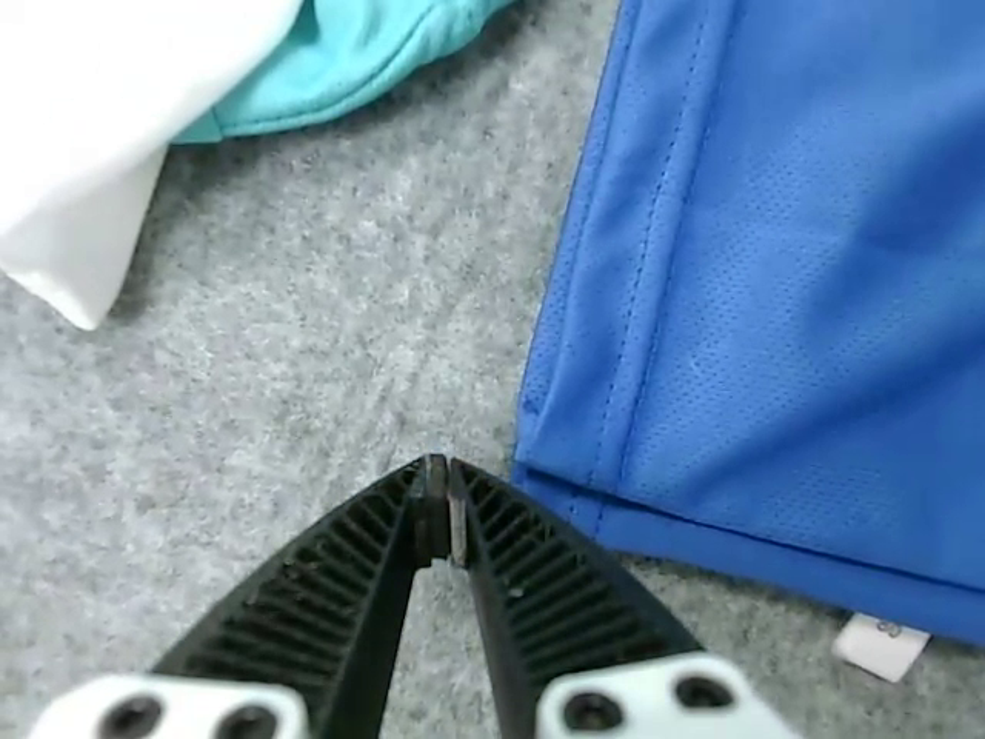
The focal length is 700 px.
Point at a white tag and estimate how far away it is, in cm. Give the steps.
Location: (882, 645)
Edge pixels: (843, 626), (914, 660)
Span in pixels = sqrt((914 - 843)^2 + (660 - 626)^2) = 79 px
Actual span ≈ 1.5 cm
Distance from the camera = focal length * actual span / span in pixels = 700 * 1.5 / 79 = 13.3 cm
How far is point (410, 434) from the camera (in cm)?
14.5
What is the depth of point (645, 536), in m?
0.133
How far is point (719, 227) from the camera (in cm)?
13.1
